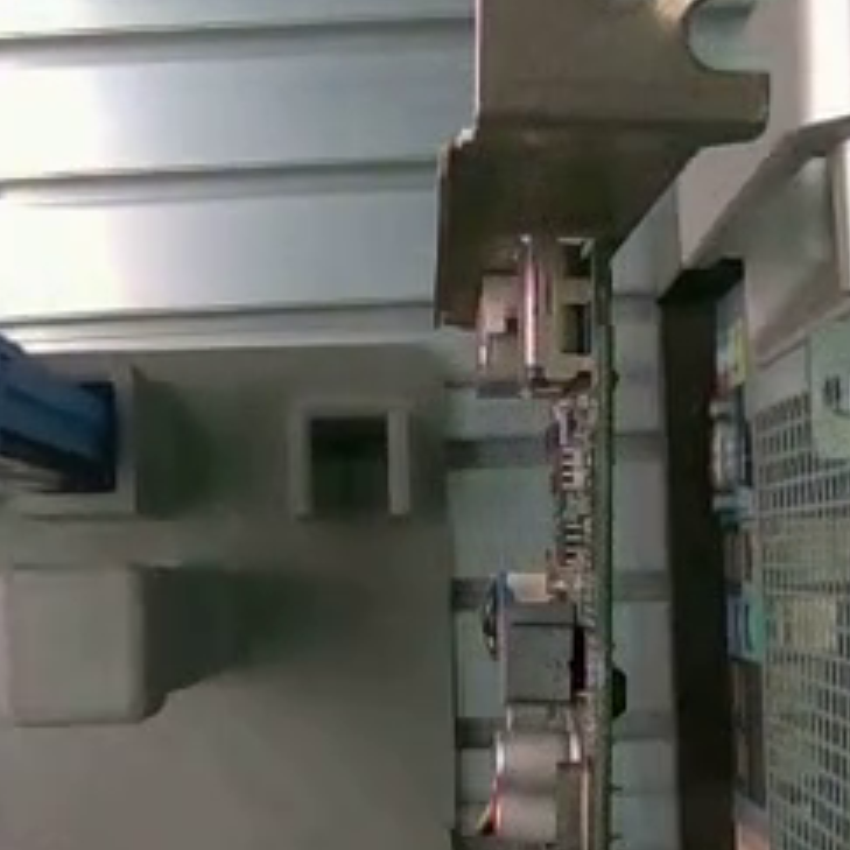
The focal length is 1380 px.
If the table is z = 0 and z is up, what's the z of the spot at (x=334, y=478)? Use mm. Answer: 33
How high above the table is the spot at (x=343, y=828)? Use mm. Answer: 0
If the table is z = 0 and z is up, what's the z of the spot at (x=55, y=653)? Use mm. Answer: 143
